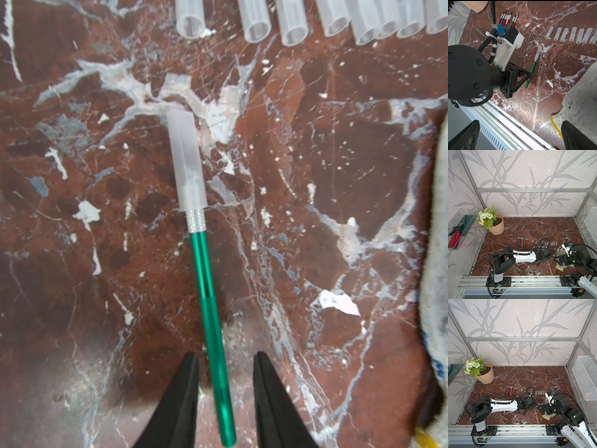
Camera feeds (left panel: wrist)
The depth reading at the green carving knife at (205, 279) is 112 mm.
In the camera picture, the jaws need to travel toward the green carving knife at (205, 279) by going up.
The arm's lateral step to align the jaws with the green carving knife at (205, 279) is 9 mm to the left.
